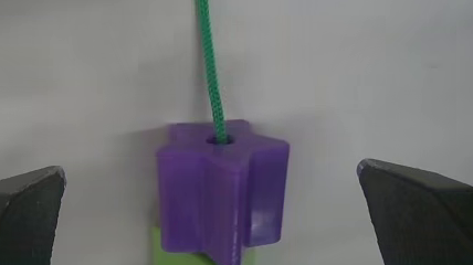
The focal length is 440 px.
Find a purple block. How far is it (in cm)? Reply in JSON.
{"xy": [221, 191], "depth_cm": 10.3}
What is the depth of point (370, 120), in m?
0.132
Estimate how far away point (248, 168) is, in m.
0.104
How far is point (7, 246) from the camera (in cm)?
7.1
